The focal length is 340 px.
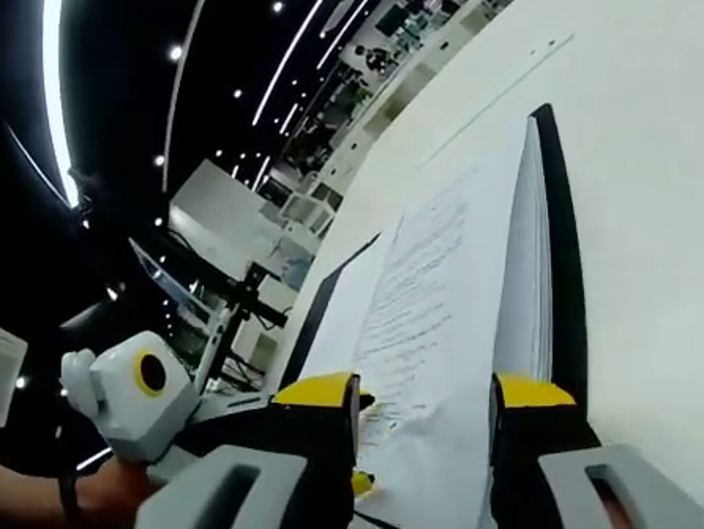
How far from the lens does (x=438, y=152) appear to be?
0.431m

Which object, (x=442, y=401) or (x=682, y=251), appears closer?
(x=682, y=251)

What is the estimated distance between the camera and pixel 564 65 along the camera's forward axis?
0.754 feet

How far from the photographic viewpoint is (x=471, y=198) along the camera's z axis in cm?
25.0

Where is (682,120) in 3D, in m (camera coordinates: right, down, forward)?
(0.164, -0.071, 0.093)

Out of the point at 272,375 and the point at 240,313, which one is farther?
the point at 240,313

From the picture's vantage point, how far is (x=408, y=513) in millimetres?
127

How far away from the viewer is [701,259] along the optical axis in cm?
7.1

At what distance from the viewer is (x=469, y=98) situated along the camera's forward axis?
0.439m

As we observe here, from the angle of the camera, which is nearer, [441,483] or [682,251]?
[682,251]

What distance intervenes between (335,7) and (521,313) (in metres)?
6.496

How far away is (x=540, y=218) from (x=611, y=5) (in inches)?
11.71

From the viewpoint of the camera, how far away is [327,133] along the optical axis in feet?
16.220

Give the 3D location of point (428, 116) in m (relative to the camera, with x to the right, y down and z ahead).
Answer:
(0.149, -0.302, 0.618)

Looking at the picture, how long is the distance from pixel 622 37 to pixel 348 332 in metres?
0.392

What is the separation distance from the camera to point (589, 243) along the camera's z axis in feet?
0.432

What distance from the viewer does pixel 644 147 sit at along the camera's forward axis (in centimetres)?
11.6

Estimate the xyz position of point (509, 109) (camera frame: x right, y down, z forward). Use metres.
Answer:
(0.161, -0.164, 0.296)

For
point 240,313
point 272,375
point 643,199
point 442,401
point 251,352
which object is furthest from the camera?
point 251,352

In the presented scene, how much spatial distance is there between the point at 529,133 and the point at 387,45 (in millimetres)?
5810

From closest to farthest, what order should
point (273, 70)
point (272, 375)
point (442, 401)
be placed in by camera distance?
1. point (442, 401)
2. point (272, 375)
3. point (273, 70)

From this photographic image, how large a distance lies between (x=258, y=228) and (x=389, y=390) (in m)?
4.586

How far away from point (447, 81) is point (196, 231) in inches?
176.70
